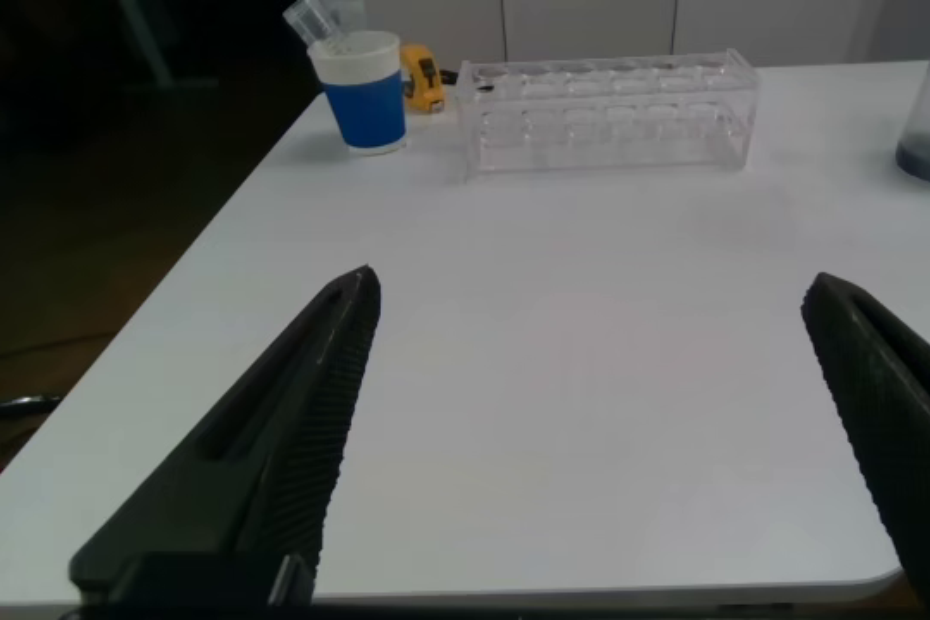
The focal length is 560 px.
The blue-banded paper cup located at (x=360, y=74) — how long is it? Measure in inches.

approx. 4.2 inches

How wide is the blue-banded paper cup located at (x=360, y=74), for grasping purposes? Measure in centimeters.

approx. 6.3 centimeters

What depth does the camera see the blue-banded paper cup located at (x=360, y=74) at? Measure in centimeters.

approx. 46.6 centimeters

